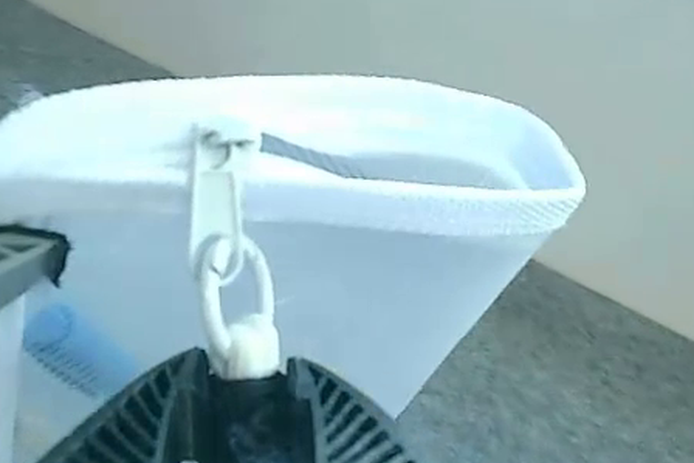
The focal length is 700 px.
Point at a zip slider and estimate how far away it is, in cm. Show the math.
Position in the image: (225, 146)
Edge pixels: (220, 285), (228, 120)
Size in pixels = √((228 - 220)² + (285 - 120)²) = 165 px
Actual size ≈ 3.0 cm
Depth = focal length · actual size / size in pixels = 700 · 3.0 / 165 = 12.7 cm
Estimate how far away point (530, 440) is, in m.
0.37
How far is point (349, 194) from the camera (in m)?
0.13
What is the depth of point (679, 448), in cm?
39.1
